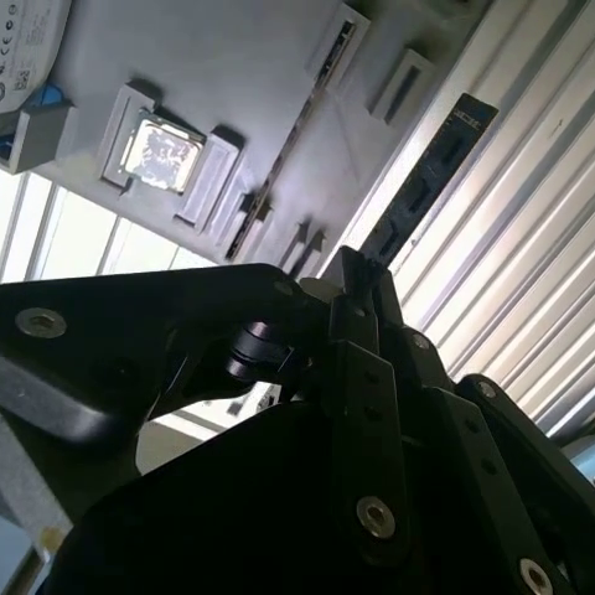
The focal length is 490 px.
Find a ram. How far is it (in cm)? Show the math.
Pixel: (440, 163)
Edges: (374, 261), (480, 102)
Apparent size = √((480 - 374)² + (261 - 102)²) = 191 px
Actual size ≈ 5.3 cm
Depth = focal length × actual size / apparent size = 490 × 5.3 / 191 = 13.6 cm
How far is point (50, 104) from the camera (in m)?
0.242
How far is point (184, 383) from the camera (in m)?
0.092
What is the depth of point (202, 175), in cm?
26.6
